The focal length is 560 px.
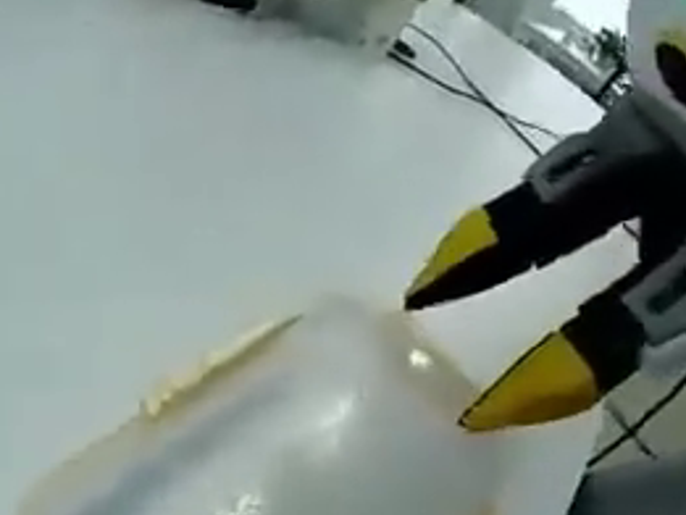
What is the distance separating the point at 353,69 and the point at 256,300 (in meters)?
0.472

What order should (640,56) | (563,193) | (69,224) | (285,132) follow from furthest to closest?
(285,132)
(69,224)
(563,193)
(640,56)

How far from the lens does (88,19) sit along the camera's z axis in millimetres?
519

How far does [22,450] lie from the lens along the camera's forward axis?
0.189 meters

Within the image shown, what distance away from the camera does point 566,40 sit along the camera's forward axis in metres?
3.167

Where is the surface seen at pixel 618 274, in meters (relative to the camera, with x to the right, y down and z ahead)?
(0.349, 0.005, 0.640)

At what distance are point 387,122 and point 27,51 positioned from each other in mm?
373

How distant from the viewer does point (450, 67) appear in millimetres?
946

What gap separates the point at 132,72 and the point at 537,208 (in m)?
0.388

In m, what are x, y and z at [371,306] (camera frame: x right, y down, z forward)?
(0.019, 0.031, 0.357)

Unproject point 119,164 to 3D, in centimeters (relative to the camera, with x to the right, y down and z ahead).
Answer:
(-14.6, -6.7, 35.1)

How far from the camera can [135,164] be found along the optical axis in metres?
0.358

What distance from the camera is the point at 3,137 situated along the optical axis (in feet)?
1.062

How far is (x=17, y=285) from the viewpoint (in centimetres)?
24.6

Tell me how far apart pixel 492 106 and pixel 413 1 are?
0.228 meters

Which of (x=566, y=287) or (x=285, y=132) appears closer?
(x=285, y=132)

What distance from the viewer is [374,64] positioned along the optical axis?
0.752m

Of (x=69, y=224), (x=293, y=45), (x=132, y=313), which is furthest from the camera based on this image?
(x=293, y=45)

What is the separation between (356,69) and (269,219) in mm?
400

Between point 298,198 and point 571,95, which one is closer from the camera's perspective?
point 298,198

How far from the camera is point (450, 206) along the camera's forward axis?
1.713 ft

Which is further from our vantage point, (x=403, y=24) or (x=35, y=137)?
(x=403, y=24)

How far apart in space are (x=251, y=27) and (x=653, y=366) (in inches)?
25.21
